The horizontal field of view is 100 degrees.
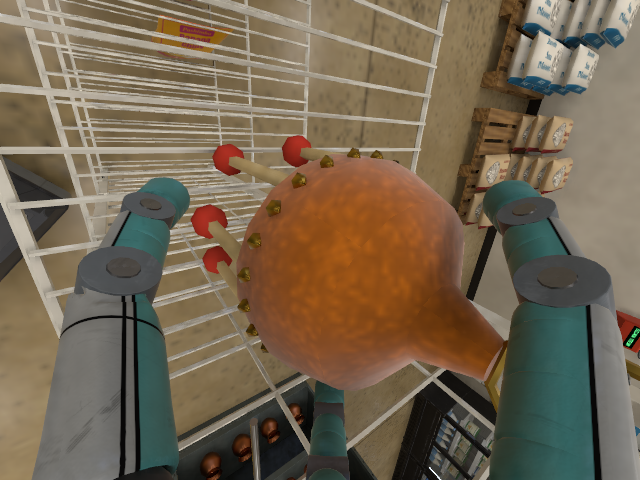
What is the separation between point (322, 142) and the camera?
1473mm

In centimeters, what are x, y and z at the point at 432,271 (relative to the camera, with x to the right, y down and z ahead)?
(4.4, 1.2, 10.5)

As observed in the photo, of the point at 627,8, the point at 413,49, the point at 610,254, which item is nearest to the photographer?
the point at 413,49

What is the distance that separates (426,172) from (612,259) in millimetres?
1993

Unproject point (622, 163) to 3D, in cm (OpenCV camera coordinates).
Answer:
(259.5, -65.6, 228.9)

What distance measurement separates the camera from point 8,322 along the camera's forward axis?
0.974 meters

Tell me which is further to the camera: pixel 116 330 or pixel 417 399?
pixel 417 399

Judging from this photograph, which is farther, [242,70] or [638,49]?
[638,49]

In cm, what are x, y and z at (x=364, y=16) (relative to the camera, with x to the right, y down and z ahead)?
(22.6, -113.4, 135.4)

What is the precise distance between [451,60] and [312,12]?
1153mm

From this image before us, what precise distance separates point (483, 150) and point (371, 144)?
1224 mm

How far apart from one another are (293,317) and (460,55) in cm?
242.4

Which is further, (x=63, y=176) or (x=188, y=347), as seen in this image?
(x=188, y=347)

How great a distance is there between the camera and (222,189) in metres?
0.214

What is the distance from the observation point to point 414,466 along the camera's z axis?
412.6 cm

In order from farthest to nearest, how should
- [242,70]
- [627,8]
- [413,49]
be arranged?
[627,8] → [413,49] → [242,70]

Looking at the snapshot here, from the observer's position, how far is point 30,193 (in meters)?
0.742

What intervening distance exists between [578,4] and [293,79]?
2.381 metres

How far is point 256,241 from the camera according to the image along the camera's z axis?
11.2 centimetres

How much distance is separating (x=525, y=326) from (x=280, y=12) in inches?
57.74

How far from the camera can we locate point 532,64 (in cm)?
188.4

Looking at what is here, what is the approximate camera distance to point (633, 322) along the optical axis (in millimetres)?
2320

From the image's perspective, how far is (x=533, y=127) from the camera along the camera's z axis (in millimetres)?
2332
